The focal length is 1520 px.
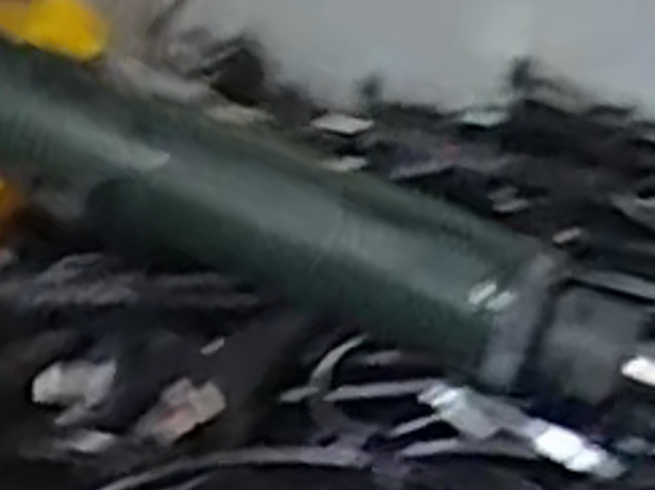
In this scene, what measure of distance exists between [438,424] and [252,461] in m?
0.055

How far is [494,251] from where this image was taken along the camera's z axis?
1.378 feet

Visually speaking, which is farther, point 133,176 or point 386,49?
point 386,49

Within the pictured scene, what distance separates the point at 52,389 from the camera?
17.22 inches

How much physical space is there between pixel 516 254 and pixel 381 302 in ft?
0.132

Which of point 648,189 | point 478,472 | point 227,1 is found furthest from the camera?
point 227,1

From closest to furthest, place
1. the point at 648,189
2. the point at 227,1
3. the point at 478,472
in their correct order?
the point at 478,472, the point at 648,189, the point at 227,1

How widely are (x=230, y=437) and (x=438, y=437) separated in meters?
0.059

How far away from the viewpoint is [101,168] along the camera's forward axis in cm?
43.1

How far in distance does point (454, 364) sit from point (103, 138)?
117 millimetres

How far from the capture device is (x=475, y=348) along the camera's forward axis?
0.416 metres

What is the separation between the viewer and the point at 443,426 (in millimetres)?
432

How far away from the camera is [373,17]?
1.814ft

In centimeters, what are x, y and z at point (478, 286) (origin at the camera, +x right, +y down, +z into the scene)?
(4.1, 1.1, 40.8)

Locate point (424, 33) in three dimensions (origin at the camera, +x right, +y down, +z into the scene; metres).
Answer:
(0.035, -0.077, 0.553)

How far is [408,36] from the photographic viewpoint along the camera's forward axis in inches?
21.89

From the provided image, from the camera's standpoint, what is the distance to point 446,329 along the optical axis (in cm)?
41.9

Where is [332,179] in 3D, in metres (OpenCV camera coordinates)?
(0.002, -0.018, 0.420)

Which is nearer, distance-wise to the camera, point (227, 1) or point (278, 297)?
point (278, 297)

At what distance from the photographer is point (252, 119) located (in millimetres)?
447

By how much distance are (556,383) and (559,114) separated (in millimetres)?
129

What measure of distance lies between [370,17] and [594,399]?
0.632 feet
